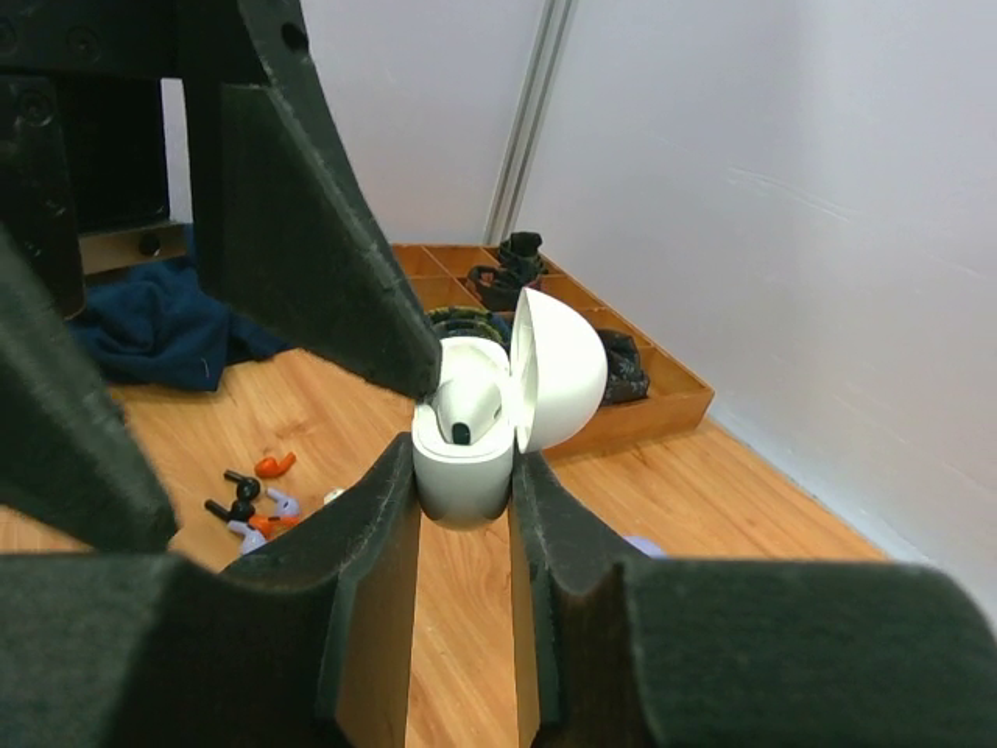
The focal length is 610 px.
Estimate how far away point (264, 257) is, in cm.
13.8
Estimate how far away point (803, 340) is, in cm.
60.3
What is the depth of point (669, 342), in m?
0.733
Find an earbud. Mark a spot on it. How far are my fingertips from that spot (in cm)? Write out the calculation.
Where the fingertips would meet: at (467, 449), depth: about 14.9 cm
Earbud: at (469, 401), depth: about 12.3 cm
Forward = object depth - fingertip depth = 12.3 - 14.9 = -2.6 cm
Right of the fingertips: about 0.2 cm
Down from the fingertips: about -1.3 cm
Distance = sqrt(forward^2 + right^2 + down^2) = sqrt((-2.6)^2 + 0.2^2 + (-1.3)^2) = 2.9 cm
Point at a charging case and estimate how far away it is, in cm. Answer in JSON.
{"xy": [552, 373], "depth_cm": 11.3}
